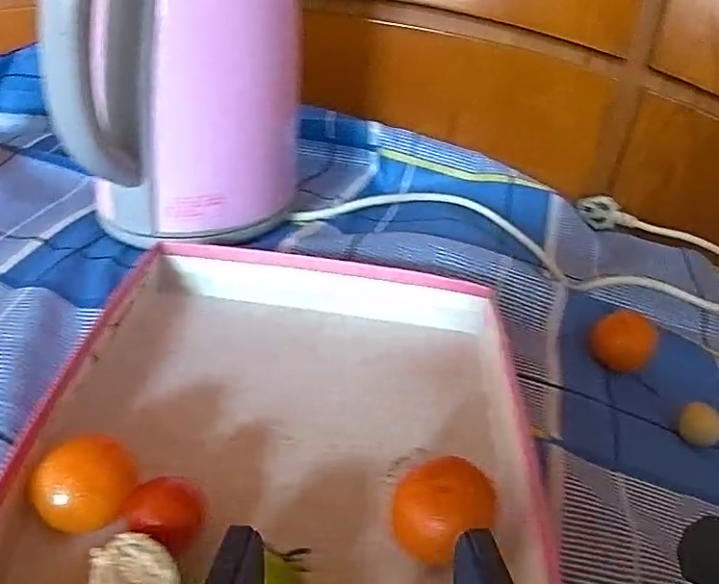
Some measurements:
Prompt: Which of the surface at (556,501) or the surface at (396,303) is the shorter distance from the camera?
Response: Depth-wise, of the surface at (556,501) and the surface at (396,303), the nearer is the surface at (556,501).

Prompt: How far do you reckon the surface at (264,455) is from the surface at (210,141)?
Response: The real-world distance between the surface at (264,455) and the surface at (210,141) is approximately 19.7 cm.

Prompt: From where this photo was taken, how far away is the surface at (228,574)?
Response: The surface at (228,574) is at a depth of 9.2 cm.

